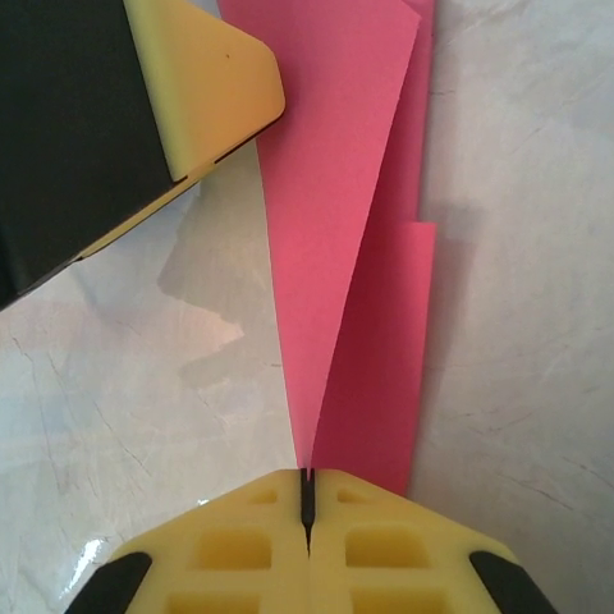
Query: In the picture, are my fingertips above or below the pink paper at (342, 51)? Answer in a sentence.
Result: In the picture, the fingertips are below the pink paper at (342, 51).
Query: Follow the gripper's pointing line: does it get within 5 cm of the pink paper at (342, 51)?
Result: no
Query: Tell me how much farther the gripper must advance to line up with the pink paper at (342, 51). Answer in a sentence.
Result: The forward distance from the fingertips along the gripper's axis to the pink paper at (342, 51) is 54 mm.
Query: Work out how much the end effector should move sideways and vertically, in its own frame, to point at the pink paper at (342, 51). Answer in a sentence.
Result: Aligning the claw with the pink paper at (342, 51) in the gripper's frame takes 7 mm right and 75 mm up.
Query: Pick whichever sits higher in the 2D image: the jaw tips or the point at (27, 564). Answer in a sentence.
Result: The jaw tips are higher in the 2D image.
